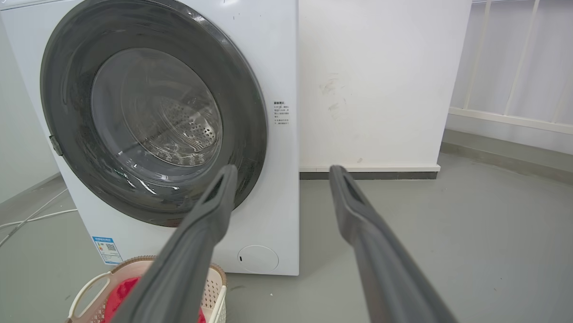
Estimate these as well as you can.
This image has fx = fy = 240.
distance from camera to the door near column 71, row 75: 44.0 centimeters
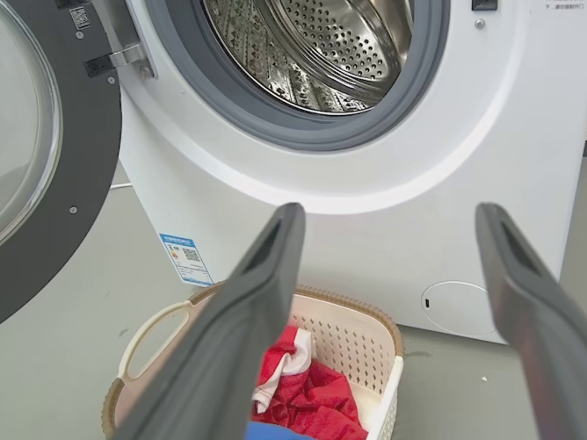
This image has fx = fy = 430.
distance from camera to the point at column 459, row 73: 38.8 centimeters
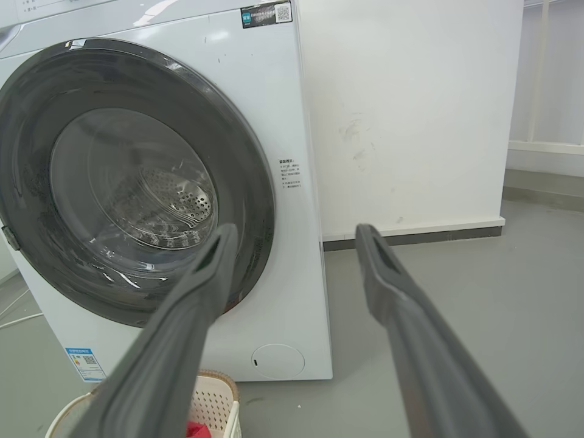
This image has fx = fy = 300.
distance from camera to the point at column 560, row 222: 113.6 centimeters
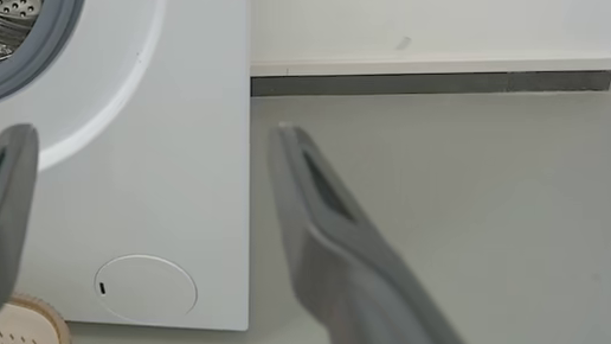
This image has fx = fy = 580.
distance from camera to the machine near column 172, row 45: 46.6 centimeters
